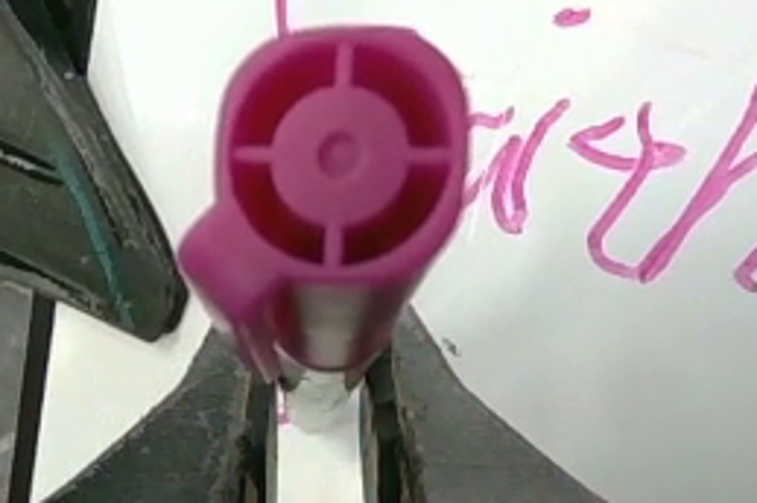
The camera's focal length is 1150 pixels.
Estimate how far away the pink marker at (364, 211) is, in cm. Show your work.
Real span ≈ 1.4 cm
Edge pixels: (218, 169), (448, 236)
Apparent span = √((448 - 218)² + (236 - 169)²) = 240 px
Depth = focal length · real span / apparent span = 1150 · 1.4 / 240 = 6.7 cm
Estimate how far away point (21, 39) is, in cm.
21.9
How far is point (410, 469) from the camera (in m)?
0.091
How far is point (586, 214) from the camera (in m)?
0.186
